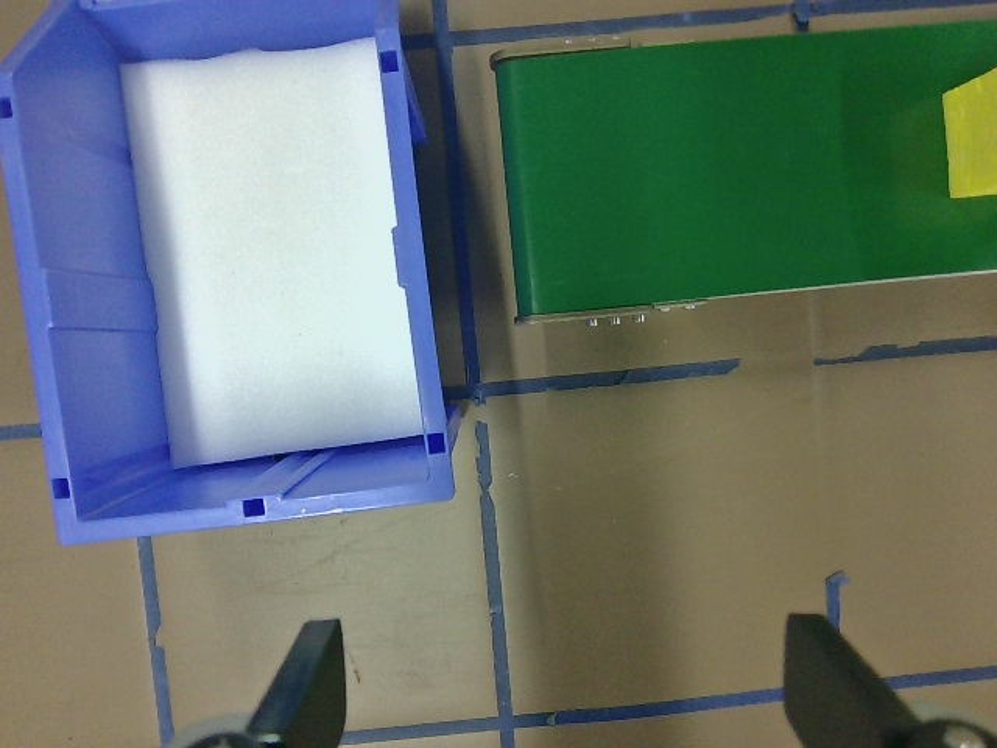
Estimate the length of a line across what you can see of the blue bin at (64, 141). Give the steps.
Actual size ≈ 20.0 cm
Edges: (20, 277), (419, 232)
Size in pixels = √((419 − 20)² + (277 − 232)²) = 402 px
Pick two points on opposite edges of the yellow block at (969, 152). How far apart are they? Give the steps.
Actual size ≈ 6.4 cm
Edges: (969, 81), (969, 195)
Size in pixels = 195 − 81 = 114 px
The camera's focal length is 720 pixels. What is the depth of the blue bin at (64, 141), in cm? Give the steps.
Depth = focal length × actual size ÷ size in pixels = 720 × 20.0 ÷ 402 = 35.8 cm
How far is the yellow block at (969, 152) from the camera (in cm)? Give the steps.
Depth = focal length × actual size ÷ size in pixels = 720 × 6.4 ÷ 114 = 40.4 cm
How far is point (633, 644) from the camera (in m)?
0.511
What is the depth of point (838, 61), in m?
0.418
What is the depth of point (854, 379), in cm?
50.0
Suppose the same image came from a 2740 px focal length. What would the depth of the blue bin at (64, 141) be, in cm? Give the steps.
Depth = focal length × actual size ÷ size in pixels = 2740 × 20.0 ÷ 402 = 136.3 cm
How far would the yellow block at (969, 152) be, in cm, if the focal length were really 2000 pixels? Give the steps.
Depth = focal length × actual size ÷ size in pixels = 2000 × 6.4 ÷ 114 = 112.3 cm
